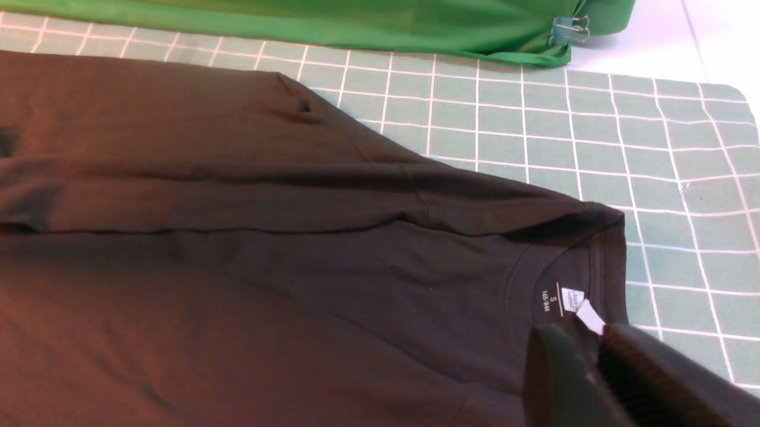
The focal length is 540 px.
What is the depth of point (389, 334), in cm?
41.5
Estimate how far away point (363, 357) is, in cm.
40.3
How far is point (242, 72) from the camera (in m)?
0.574
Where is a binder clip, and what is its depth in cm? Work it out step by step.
Position in the image: (571, 30)
Edge pixels: (550, 31), (589, 30)
Size in pixels = sqrt((589 - 550)**2 + (31 - 30)**2) = 39 px
Real size ~ 4.5 cm
Distance = focal length * real size / size in pixels = 540 * 4.5 / 39 = 62.3 cm
